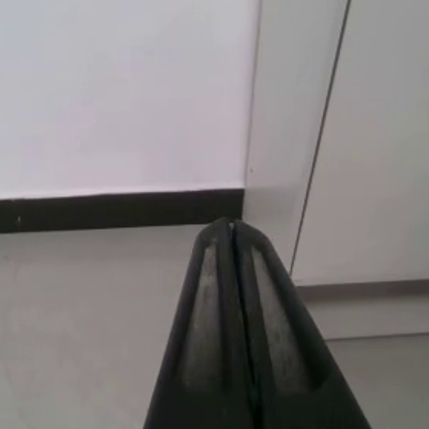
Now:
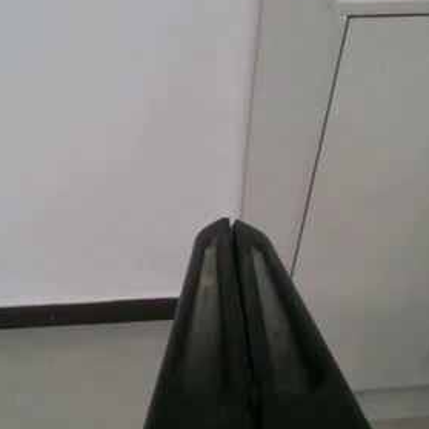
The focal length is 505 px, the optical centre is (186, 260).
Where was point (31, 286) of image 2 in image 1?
out of view
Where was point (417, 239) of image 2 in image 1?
out of view
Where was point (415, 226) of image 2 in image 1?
out of view
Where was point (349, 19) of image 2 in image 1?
out of view
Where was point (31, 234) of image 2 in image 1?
out of view
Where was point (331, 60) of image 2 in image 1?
out of view
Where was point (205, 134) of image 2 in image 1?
out of view
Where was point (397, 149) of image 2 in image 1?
out of view
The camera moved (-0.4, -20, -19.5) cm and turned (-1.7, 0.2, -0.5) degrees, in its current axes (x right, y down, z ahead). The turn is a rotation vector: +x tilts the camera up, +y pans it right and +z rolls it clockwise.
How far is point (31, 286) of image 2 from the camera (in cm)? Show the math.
Same point in image 1: out of view, so can't triangulate
Estimated depth ≈ 92.1 cm
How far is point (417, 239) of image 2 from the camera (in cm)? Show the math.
Same point in image 1: out of view, so can't triangulate
Estimated depth ≈ 54.0 cm
